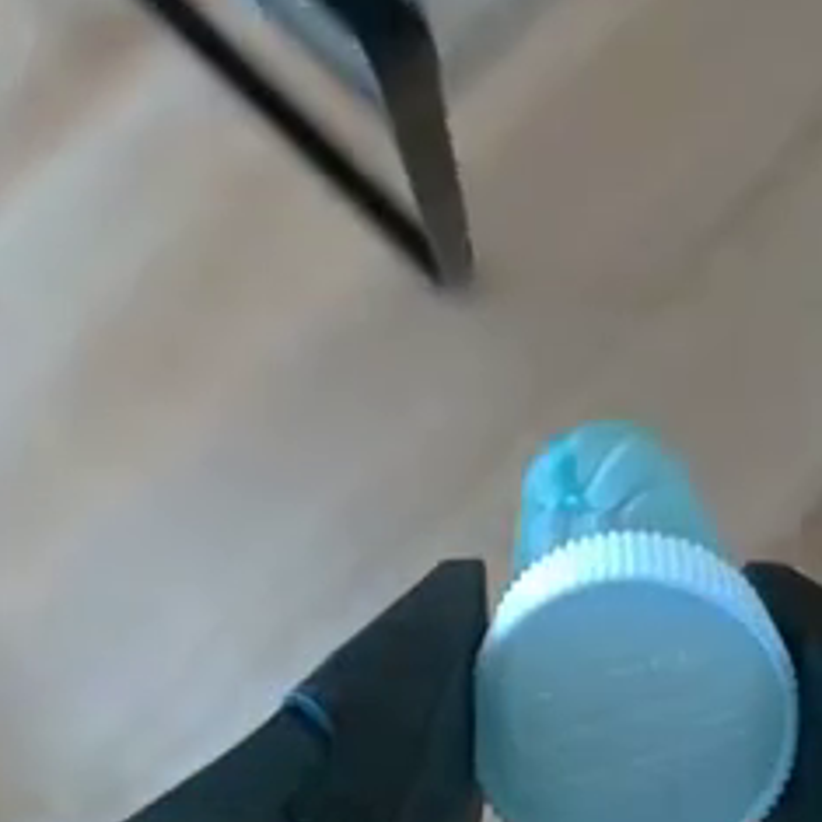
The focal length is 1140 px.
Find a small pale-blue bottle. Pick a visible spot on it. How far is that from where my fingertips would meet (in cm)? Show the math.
Where the fingertips would meet: pixel (633, 621), depth ~ 11.0 cm
Small pale-blue bottle: pixel (620, 673), depth ~ 8.6 cm
Forward = object depth - fingertip depth = 8.6 - 11.0 = -2.4 cm
Right of the fingertips ~ -0.3 cm
Down from the fingertips ~ 0.0 cm
Total distance = sqrt(forward**2 + right**2 + down**2) = sqrt((-2.4)**2 + (-0.3)**2 + 0.0**2) = 2.4 cm
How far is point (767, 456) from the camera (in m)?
0.33
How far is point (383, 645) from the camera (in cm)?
8.4
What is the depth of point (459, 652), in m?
0.08
